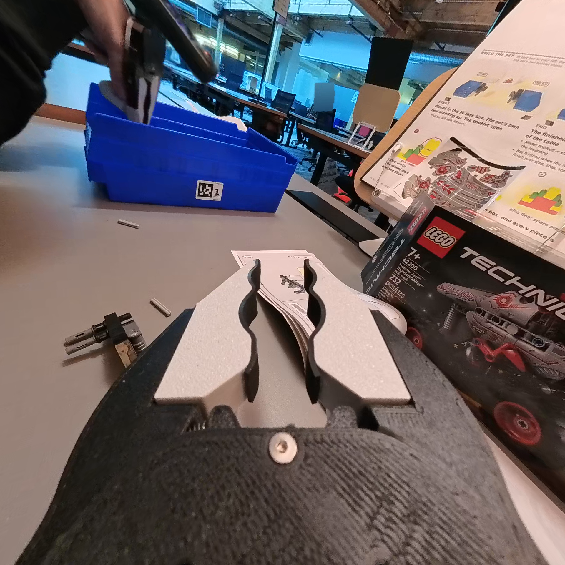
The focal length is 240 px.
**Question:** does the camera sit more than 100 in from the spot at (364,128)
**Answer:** no

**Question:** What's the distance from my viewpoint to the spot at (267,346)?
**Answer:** approx. 0.213 m

